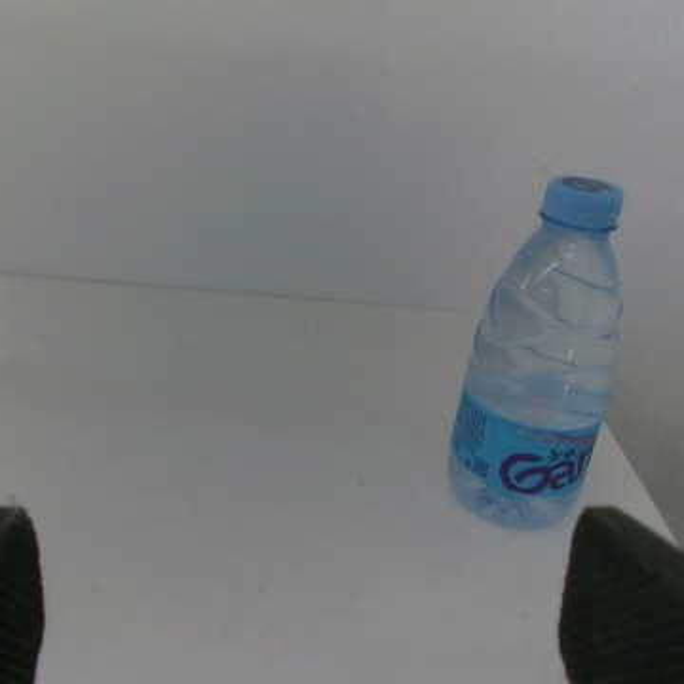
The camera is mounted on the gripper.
Is the breadth of the bottle smaller than 6 inches?

Yes.

Between the blue cap at pixel (582, 206) and the bottle at pixel (538, 371), what's the distance? Reply in plain English.

The Euclidean distance from the blue cap at pixel (582, 206) to the bottle at pixel (538, 371) measures 2.9 inches.

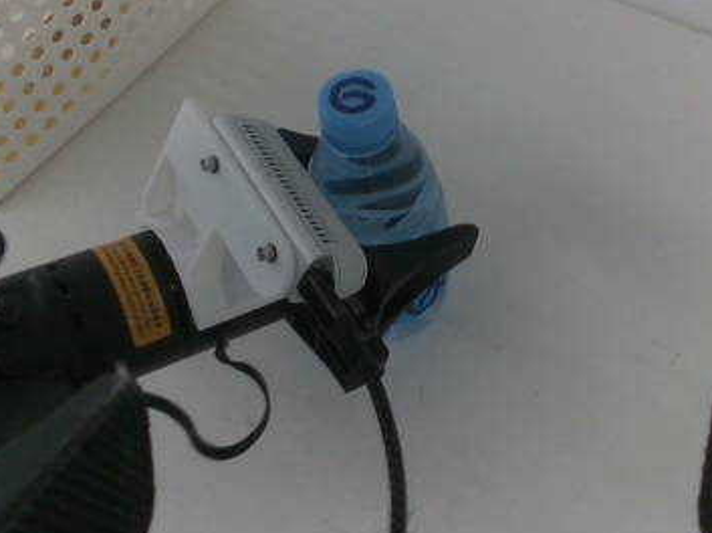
Is the breadth of the blue cap smaller than 2 inches?

Yes.

Between the bottle at pixel (370, 162) and the blue cap at pixel (358, 95), what's the distance? Reply in plain English.

The Euclidean distance from the bottle at pixel (370, 162) to the blue cap at pixel (358, 95) measures 1.2 inches.

